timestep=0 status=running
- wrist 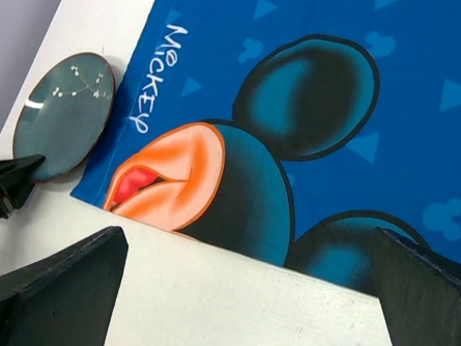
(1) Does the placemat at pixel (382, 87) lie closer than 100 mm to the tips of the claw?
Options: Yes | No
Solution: No
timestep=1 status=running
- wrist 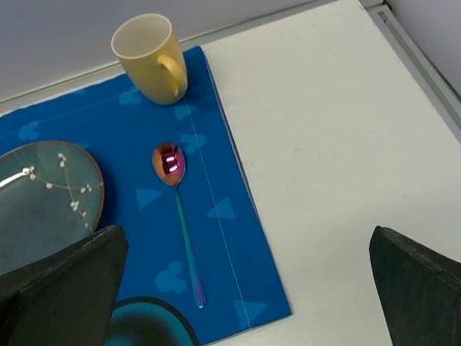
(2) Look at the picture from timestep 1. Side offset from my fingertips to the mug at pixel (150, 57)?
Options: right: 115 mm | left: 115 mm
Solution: left: 115 mm
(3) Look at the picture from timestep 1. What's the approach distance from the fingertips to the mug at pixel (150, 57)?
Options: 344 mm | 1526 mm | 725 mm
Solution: 344 mm
